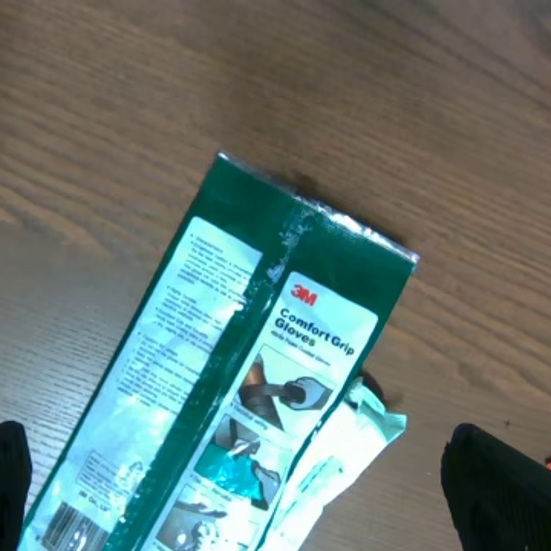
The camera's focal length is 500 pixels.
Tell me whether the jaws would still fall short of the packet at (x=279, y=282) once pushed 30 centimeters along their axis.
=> nope
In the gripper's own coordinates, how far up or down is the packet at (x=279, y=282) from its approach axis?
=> down by 0.063 meters
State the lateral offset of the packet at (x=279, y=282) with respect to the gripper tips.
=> right by 0.028 meters
